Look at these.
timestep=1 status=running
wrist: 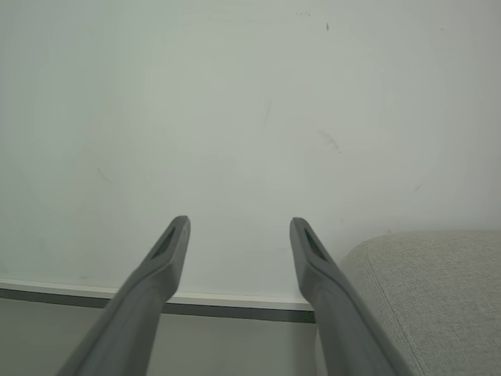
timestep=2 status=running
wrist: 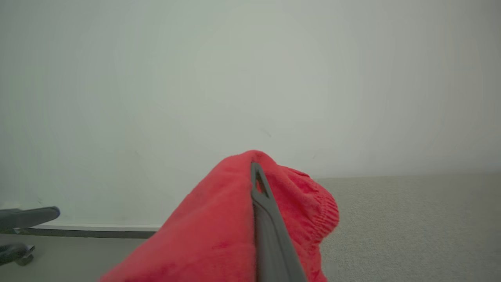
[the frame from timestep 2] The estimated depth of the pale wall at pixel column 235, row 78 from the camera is 51.8 cm.
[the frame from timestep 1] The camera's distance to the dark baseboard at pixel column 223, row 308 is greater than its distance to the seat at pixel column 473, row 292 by 36.8 cm.
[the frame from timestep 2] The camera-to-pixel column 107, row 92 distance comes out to 54.9 cm.
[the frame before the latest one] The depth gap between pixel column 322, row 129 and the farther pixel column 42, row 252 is 15.4 cm.
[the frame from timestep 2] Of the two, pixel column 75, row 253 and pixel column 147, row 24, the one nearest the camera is pixel column 147, row 24.
